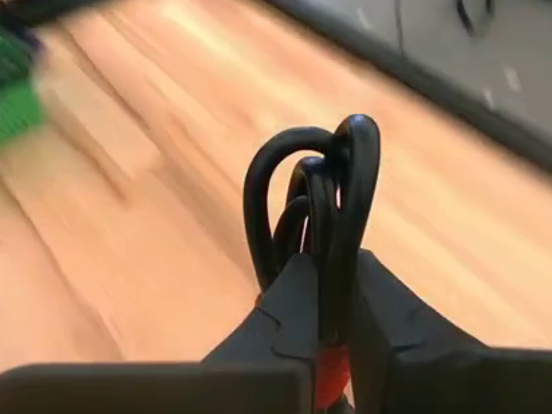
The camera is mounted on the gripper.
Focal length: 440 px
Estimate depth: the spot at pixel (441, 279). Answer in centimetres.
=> 35.6 cm
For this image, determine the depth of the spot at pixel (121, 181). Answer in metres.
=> 0.422 m
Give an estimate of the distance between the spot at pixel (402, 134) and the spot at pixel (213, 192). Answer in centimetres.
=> 20.2 cm
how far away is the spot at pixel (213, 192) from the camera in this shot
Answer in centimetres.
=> 41.2 cm
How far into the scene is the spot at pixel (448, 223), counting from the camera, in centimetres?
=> 38.6 cm
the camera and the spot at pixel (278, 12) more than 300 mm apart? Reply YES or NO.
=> YES
